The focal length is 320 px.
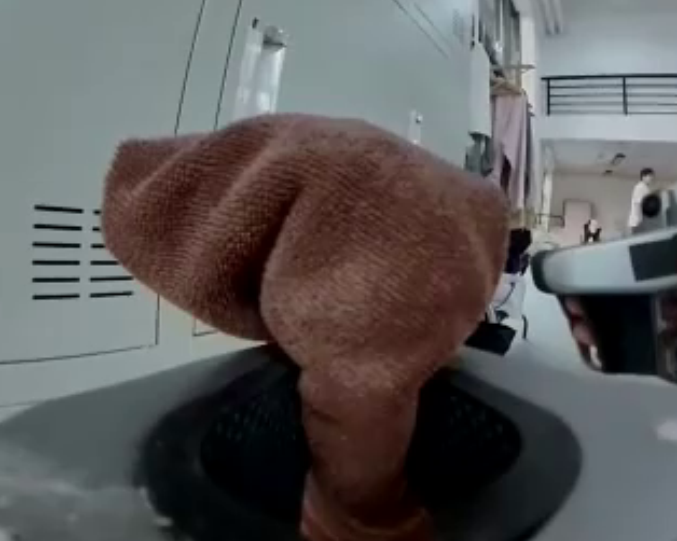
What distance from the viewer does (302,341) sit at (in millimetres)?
83

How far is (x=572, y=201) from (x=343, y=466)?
6.964m

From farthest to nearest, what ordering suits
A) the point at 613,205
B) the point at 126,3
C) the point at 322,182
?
the point at 613,205
the point at 126,3
the point at 322,182

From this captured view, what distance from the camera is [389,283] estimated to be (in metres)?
0.079

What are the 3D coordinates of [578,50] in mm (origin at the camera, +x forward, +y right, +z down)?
(3690, 3976, -3250)

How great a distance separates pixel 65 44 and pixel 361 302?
22.3 centimetres

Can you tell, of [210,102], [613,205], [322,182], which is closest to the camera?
[322,182]

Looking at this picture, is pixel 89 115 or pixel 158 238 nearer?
pixel 158 238

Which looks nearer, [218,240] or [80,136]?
[218,240]

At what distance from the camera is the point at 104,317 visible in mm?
207

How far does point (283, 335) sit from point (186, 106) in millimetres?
202

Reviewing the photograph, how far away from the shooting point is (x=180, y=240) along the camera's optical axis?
0.084m

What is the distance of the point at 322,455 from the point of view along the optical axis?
0.095 metres

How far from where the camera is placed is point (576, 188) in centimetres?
527.6

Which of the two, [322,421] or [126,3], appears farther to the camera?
[126,3]

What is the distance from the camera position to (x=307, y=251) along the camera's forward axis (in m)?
0.081

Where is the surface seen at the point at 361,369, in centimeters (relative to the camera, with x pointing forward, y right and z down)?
(8.0, 0.5, 2.4)

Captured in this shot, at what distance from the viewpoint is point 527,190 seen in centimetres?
122.2

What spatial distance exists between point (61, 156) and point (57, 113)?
0.087 feet

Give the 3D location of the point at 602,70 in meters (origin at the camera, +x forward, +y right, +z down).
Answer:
(3.576, 4.230, -2.821)

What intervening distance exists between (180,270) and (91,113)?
16.2 cm

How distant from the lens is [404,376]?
82 millimetres

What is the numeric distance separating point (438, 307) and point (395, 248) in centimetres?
1.9
